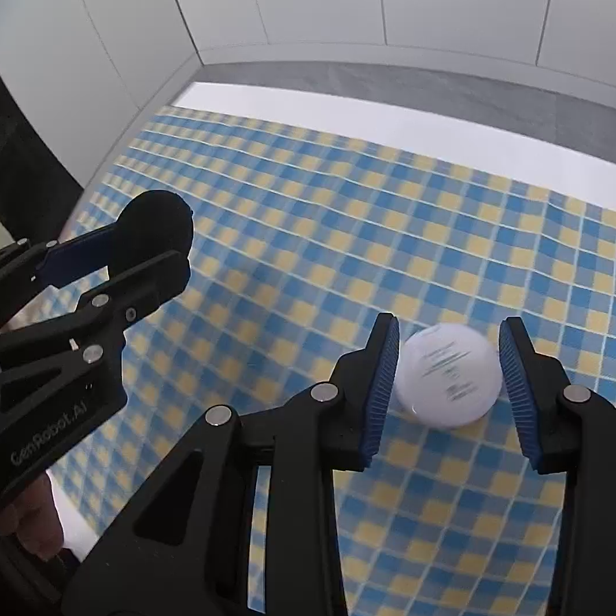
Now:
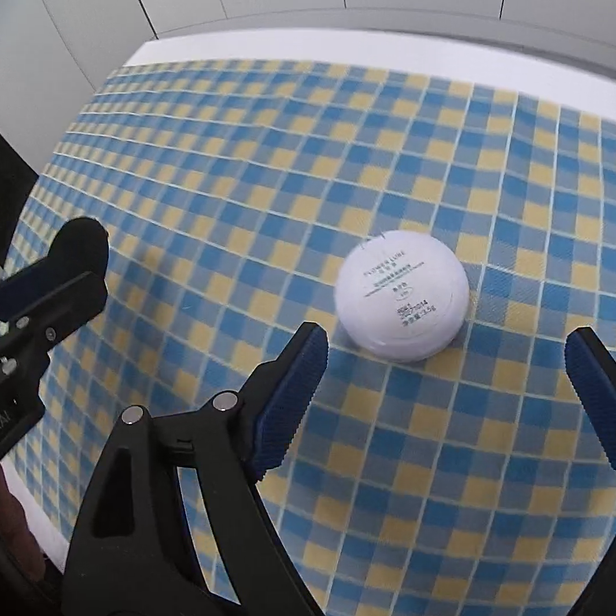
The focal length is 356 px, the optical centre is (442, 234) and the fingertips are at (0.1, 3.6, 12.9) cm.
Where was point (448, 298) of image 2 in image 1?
[487, 382]
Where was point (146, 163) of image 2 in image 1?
[206, 221]
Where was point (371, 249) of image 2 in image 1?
[429, 336]
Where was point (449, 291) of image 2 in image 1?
[488, 376]
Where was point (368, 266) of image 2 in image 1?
[427, 351]
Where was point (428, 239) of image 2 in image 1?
[469, 330]
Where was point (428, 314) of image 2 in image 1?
[470, 393]
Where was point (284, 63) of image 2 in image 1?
[338, 138]
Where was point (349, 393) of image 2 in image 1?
[392, 445]
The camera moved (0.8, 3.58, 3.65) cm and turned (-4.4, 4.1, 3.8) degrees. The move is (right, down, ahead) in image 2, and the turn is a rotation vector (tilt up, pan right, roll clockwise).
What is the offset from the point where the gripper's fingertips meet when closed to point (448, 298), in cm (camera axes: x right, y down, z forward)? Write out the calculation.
Same point in image 1: (487, 382)
Lens distortion: too large to triangulate
Depth ~ 13.9 cm
Right of the camera = (x - centre x) * depth / focal length = (448 - 442) * 13.9 / 356 = 0.2 cm
Down from the camera = (y - centre y) * depth / focal length = (298 - 234) * 13.9 / 356 = 2.5 cm
Offset = (right, down, depth) - fingertips = (0.2, 2.5, 13.9) - (0.1, 3.6, 12.9) = (0.1, -1.1, 1.0) cm
Between the fingers? maybe
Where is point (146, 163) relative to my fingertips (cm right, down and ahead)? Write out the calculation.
Same point in image 1: (206, 221)
Lens distortion: too large to triangulate
Depth ~ 18.6 cm
Right of the camera ~ -21.3 cm
Down from the camera ~ -5.1 cm
Offset = (right, down, depth) - fingertips = (-21.3, -5.1, 18.6) - (0.1, 3.6, 12.9) = (-21.4, -8.7, 5.7) cm
Between the fingers? no
